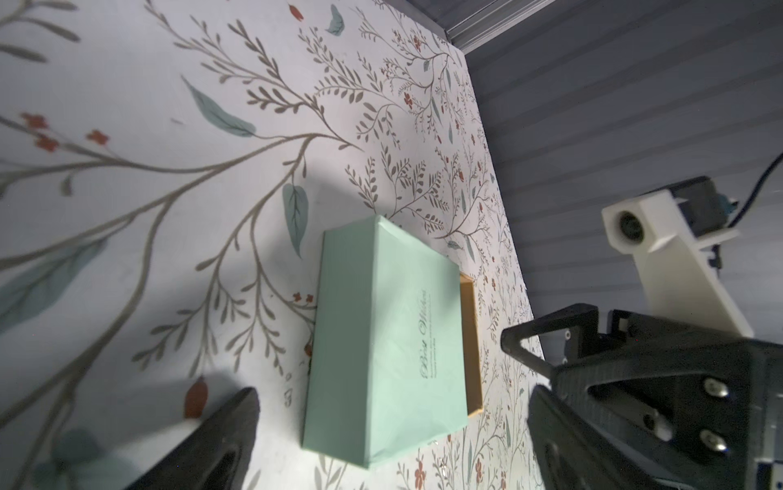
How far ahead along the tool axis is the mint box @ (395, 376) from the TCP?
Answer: 0.012 m
